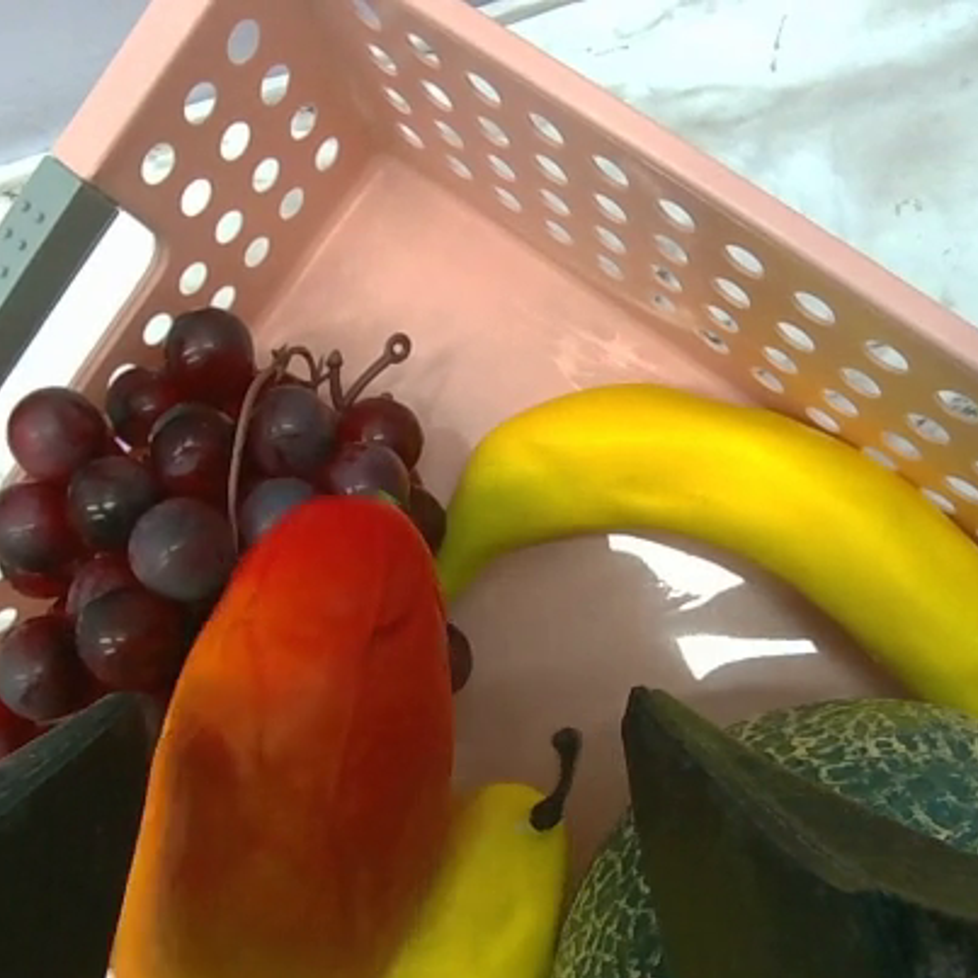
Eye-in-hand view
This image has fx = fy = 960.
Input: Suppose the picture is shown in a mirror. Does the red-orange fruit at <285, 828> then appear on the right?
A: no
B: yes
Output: B
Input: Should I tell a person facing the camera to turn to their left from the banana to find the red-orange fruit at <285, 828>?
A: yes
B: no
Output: B
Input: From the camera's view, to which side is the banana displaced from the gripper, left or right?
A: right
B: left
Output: A
